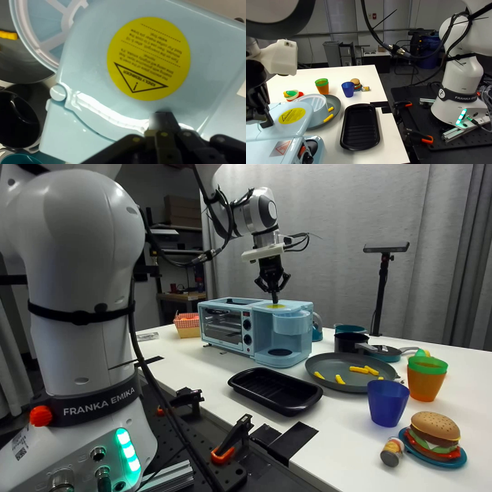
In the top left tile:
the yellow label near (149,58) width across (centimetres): 6.4
